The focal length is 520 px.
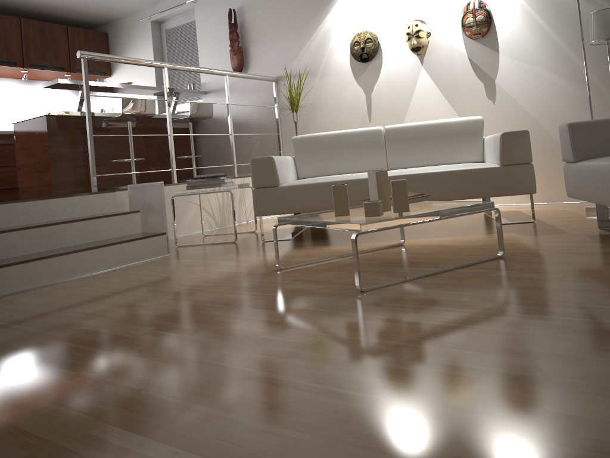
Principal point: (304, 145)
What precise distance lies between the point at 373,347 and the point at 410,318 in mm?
255

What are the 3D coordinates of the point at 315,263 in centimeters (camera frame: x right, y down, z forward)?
(5, 59, 259)

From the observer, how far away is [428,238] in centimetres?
302

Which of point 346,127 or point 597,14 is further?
point 346,127

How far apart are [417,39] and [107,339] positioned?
376cm

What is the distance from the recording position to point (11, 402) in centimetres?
122

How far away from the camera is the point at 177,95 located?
242 inches

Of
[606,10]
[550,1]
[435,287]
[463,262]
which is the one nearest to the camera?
[435,287]

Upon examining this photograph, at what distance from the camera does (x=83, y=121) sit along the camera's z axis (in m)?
5.19

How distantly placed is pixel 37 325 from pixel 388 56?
3.83m

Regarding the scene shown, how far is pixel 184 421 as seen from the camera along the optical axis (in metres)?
1.04

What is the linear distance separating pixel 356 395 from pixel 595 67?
3.72 m

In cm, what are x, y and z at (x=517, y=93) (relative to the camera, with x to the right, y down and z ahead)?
(174, -43, 428)

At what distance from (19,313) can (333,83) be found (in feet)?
12.3

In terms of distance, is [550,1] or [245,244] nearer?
[245,244]

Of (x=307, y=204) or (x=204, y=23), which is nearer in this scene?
(x=307, y=204)

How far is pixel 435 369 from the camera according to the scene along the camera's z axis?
1175 millimetres

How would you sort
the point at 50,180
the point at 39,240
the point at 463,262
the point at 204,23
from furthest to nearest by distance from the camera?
the point at 204,23 > the point at 50,180 > the point at 39,240 > the point at 463,262

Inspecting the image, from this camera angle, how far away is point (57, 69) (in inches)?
268

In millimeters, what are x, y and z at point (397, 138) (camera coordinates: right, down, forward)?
(697, -56, 3926)

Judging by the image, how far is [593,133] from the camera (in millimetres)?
2596

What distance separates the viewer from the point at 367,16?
5.07 metres

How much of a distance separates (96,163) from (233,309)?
153 inches
